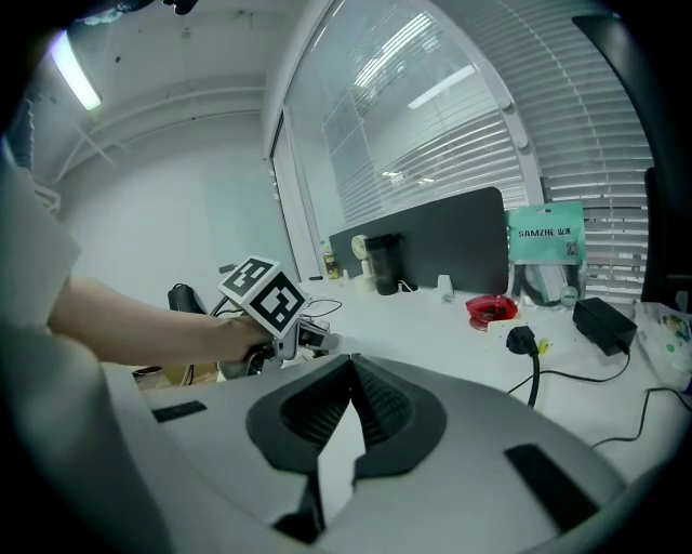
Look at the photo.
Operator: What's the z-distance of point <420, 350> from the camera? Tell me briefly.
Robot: Looks like 0.25 m.
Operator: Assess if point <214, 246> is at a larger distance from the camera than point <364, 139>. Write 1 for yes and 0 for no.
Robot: 1
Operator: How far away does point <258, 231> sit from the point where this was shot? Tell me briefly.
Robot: I'd estimate 1.81 m.
